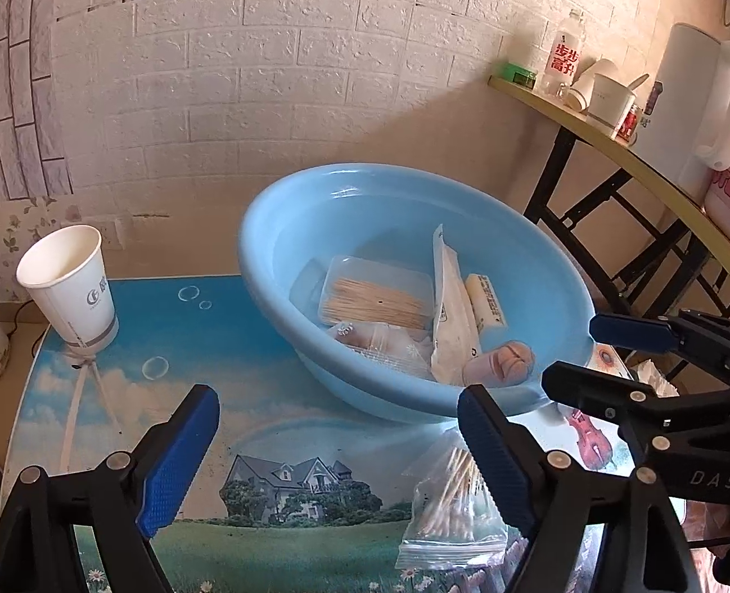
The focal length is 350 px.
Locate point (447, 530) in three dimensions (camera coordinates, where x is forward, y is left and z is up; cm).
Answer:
(14.7, -4.6, -12.1)

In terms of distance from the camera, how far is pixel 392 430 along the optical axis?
8.81 inches

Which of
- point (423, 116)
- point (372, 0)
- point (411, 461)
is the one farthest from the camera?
point (423, 116)

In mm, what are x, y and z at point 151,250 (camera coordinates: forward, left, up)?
(701, 504, 111)

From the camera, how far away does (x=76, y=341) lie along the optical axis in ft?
0.633

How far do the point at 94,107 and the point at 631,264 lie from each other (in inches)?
41.18

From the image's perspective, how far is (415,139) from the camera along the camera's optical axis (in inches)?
26.06

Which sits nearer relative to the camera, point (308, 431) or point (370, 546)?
point (370, 546)

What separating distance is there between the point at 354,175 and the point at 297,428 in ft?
0.719

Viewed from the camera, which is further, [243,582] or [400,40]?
[400,40]

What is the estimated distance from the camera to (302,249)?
280mm

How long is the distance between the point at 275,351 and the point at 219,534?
0.460 feet

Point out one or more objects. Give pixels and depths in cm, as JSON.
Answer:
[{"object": "paper cup", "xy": [70, 284], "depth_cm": 16.3}, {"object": "side table", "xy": [621, 155], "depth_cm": 33.2}, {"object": "blue basin", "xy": [283, 206], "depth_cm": 24.6}, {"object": "pink case", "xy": [505, 360], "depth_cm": 19.6}]

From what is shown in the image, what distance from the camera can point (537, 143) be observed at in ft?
2.327

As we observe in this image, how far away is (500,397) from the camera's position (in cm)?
14.2

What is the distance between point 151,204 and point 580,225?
2.999 feet

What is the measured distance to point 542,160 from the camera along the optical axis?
74.4 centimetres

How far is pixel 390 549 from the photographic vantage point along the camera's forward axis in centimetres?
16.2
